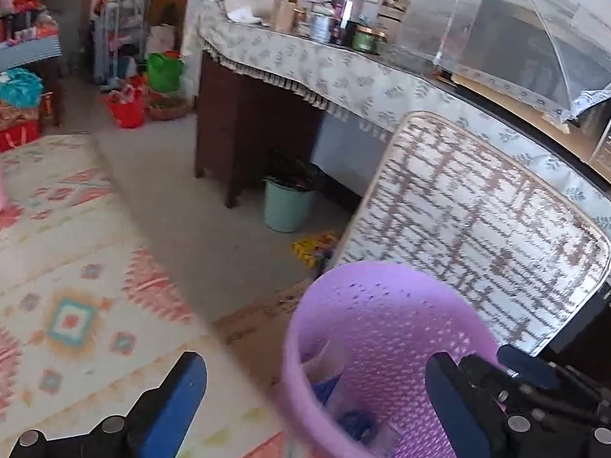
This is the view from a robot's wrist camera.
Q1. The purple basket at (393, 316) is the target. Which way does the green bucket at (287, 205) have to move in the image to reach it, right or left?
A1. right

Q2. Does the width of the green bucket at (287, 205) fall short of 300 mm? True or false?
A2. true

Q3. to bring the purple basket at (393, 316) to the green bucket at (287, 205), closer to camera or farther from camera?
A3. farther

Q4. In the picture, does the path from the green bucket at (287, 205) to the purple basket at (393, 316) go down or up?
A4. down

